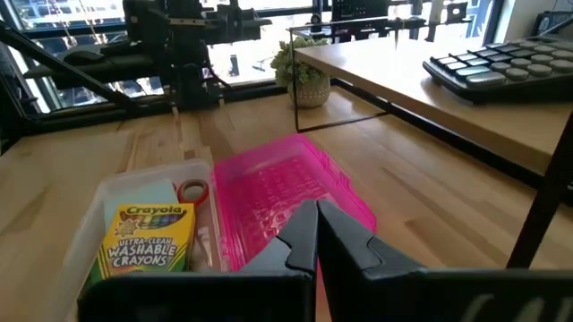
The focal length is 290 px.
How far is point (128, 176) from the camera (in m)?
0.380
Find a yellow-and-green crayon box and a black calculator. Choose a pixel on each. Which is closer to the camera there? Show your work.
Yellow-and-green crayon box: pixel (148, 240), depth: about 25.9 cm
Black calculator: pixel (517, 71), depth: about 21.1 cm
Comparison: 21.1 < 25.9
Closer to the camera: black calculator
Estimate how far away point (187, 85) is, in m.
0.679
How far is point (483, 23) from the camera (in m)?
4.328
